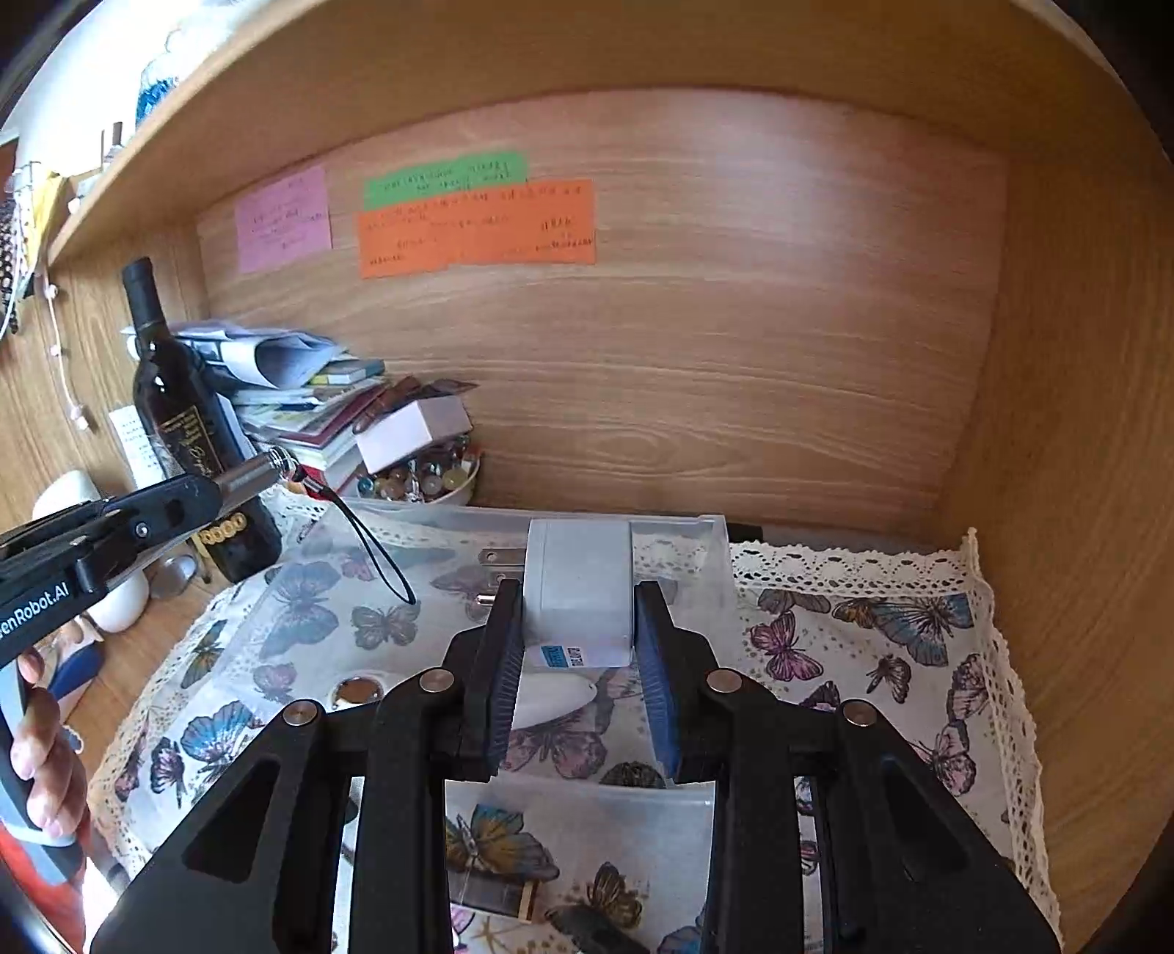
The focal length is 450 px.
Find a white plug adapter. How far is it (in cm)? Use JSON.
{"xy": [580, 588], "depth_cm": 10.4}
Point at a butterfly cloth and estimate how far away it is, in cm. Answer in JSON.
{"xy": [881, 646], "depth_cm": 24.1}
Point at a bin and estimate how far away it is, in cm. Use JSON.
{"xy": [683, 525], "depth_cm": 25.5}
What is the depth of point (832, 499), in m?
0.344
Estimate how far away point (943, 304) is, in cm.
22.7
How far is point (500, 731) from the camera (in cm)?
7.4
